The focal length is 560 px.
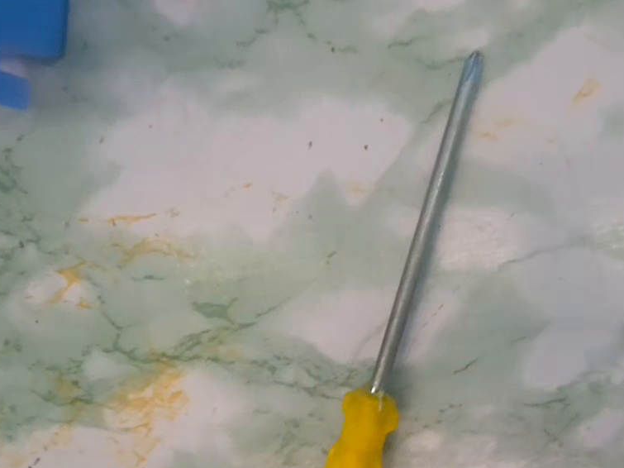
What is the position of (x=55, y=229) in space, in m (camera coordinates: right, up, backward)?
(-0.084, 0.000, -0.215)

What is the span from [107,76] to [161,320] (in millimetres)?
77

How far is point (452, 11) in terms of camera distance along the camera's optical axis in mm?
160

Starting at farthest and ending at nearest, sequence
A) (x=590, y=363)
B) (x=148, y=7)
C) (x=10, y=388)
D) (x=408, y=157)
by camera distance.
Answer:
(x=10, y=388)
(x=148, y=7)
(x=408, y=157)
(x=590, y=363)

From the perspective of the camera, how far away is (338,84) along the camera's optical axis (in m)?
0.173

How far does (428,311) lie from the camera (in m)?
0.162

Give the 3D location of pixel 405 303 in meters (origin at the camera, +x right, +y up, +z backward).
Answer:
(0.029, -0.020, -0.163)

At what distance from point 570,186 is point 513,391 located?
58 millimetres

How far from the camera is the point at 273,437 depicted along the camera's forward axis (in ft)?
0.598

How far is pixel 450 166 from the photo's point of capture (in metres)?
0.160

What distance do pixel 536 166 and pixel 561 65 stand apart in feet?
0.087

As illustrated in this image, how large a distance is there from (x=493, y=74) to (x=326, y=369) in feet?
0.318

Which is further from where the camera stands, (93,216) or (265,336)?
(93,216)

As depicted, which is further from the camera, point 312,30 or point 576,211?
point 312,30

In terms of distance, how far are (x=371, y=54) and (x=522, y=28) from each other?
0.146ft

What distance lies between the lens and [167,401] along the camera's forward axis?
19.8 centimetres

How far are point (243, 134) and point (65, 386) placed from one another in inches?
4.19

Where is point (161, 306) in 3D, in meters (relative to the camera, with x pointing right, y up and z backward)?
(-0.047, -0.023, -0.198)

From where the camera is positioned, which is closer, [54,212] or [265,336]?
[265,336]

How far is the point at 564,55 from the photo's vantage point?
0.147 metres

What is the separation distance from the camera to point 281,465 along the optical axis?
0.594 feet

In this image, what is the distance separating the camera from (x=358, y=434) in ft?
0.516

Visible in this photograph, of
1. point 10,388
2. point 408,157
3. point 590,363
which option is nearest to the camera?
point 590,363
